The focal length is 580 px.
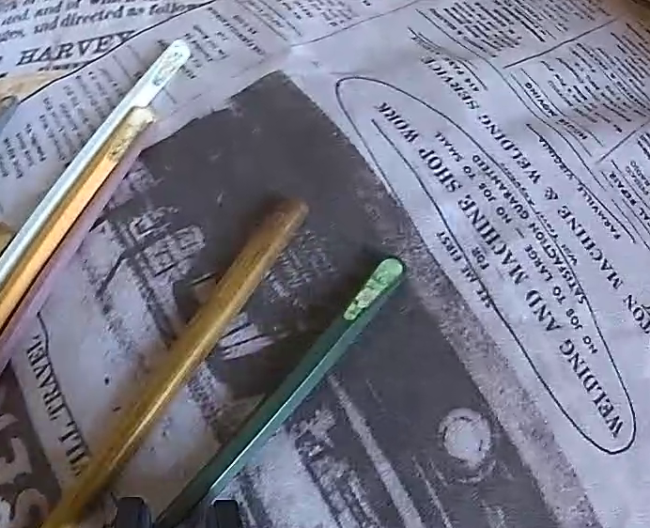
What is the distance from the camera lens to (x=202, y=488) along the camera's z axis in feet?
0.402

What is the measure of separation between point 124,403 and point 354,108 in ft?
0.363

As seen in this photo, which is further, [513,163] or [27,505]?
[513,163]

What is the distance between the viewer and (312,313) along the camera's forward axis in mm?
144

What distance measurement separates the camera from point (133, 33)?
0.199 meters

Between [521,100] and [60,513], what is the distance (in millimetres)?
186

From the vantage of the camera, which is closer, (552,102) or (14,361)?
(14,361)

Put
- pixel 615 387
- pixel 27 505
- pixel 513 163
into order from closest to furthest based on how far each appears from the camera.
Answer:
pixel 27 505 < pixel 615 387 < pixel 513 163

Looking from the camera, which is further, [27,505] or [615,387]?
[615,387]

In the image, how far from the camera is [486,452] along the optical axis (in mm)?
130

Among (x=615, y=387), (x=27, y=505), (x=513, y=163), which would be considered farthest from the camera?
(x=513, y=163)

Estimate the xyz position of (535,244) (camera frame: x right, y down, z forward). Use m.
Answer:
(0.060, -0.007, 0.156)

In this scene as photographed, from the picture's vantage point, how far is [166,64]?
18.5 cm

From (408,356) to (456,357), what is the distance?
1.3 centimetres

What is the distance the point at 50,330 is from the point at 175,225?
0.044m

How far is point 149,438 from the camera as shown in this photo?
0.418 ft

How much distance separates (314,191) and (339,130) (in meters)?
0.024

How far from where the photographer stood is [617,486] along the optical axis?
0.126 m

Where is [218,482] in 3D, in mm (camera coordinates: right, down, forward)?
(-23, 49, 123)

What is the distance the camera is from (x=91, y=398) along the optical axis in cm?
13.0

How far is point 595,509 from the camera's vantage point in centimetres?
12.4

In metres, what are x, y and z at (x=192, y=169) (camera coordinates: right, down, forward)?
(-0.037, -0.028, 0.164)

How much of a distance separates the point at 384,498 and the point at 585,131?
13.5 centimetres
